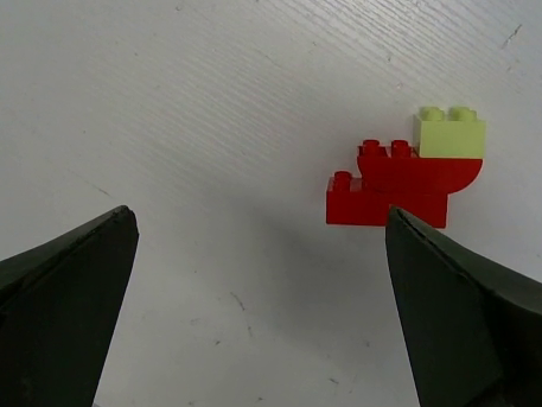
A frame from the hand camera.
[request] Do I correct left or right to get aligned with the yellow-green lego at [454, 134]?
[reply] Looks like right.
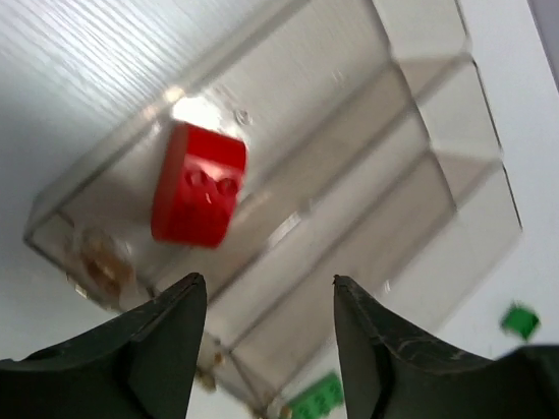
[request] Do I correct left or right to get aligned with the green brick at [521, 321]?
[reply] Looks like right.
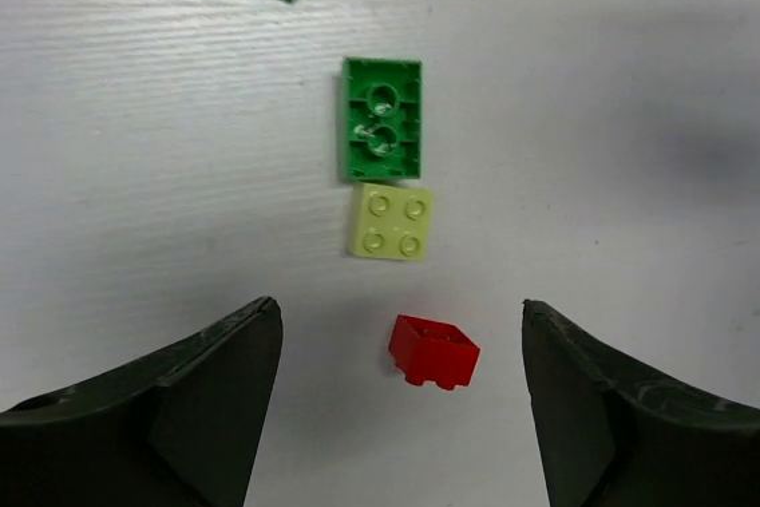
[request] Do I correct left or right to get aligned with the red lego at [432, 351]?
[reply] Looks like right.
